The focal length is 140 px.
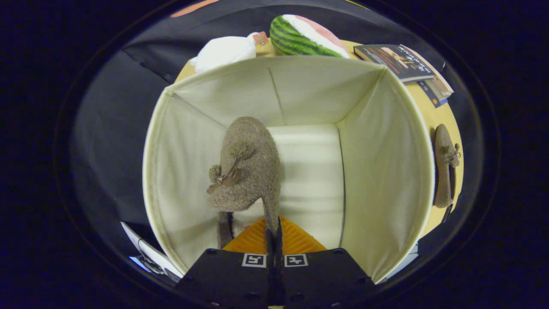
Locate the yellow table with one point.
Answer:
(433, 116)

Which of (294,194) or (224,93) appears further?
(294,194)

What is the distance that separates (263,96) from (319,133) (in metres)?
0.116

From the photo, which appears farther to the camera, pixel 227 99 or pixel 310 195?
pixel 310 195

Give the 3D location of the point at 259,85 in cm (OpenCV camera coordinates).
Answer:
(-1.6, -7.0, 10.3)

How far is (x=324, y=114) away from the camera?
165 millimetres

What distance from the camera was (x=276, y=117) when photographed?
0.575 feet

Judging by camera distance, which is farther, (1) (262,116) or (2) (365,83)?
(1) (262,116)

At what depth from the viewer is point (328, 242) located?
0.549 ft

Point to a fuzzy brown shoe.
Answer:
(251, 167)

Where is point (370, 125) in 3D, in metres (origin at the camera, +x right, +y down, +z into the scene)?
(0.093, -0.037, 0.114)

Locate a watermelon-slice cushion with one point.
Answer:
(306,36)

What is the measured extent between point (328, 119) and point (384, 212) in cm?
15.7

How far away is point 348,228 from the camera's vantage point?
15.5cm

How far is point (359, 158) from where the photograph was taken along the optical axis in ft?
0.476

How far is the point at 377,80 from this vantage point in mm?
77

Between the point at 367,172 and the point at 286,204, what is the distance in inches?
4.83

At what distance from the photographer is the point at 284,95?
0.122m

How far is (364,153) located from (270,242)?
137 mm

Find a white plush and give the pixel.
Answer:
(222, 52)

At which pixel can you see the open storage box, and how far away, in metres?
(386, 171), 0.093 metres

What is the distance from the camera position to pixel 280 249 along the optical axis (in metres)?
0.077
